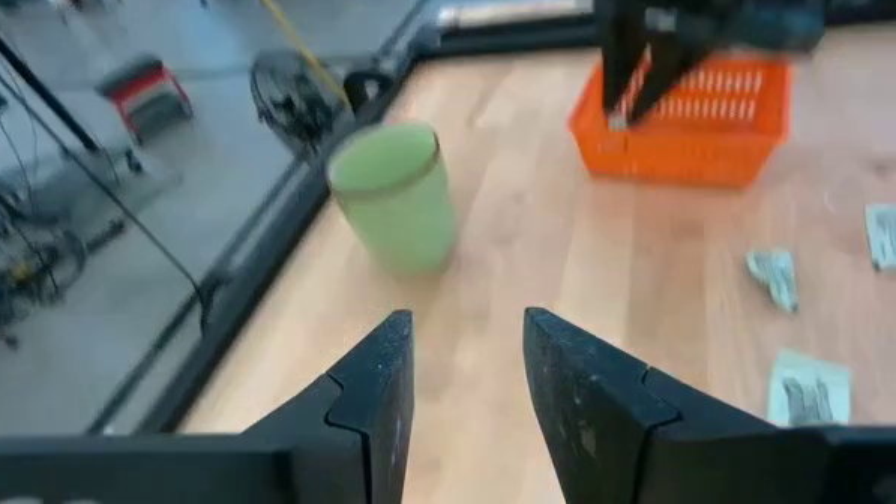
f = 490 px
<question>How far ahead along the tool axis is the green cup from the TCP? I need it in m. Leave out the unit.</question>
<answer>0.285</answer>
<question>How far ahead along the tool axis is the orange bin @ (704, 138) from the TCP? I need it in m. Leave out the unit.</question>
<answer>0.256</answer>
<question>How much lateral travel brings the tool tip in line with the green cup? I need it in m.</question>
<answer>0.036 left</answer>
<question>sideways move needed to align with the orange bin? I need it in m.</question>
<answer>0.194 right</answer>
